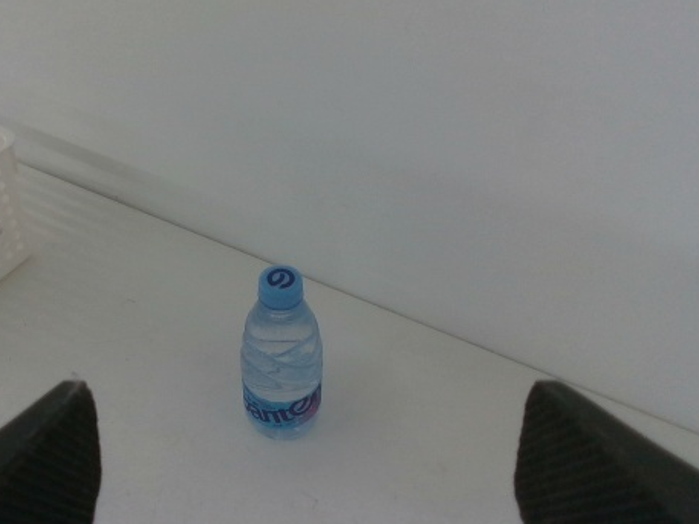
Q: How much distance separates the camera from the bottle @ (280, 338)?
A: 49.8 centimetres
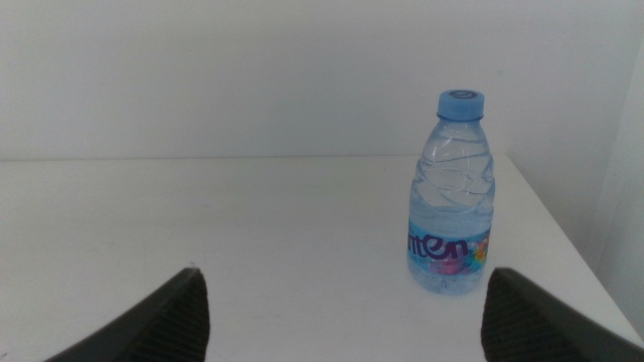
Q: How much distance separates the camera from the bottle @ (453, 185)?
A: 33.3 centimetres
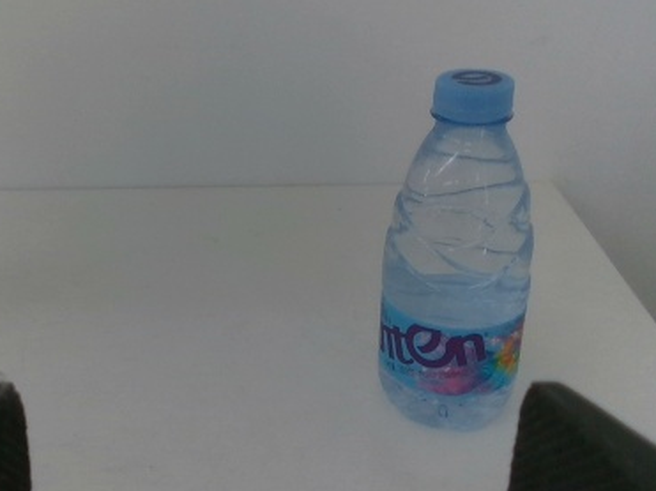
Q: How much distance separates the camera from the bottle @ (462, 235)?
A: 33.2 centimetres
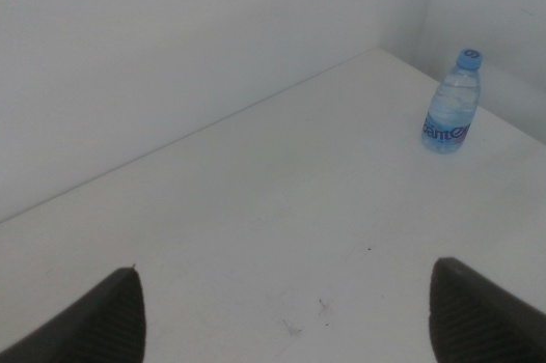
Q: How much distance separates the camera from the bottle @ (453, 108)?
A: 66.9 centimetres
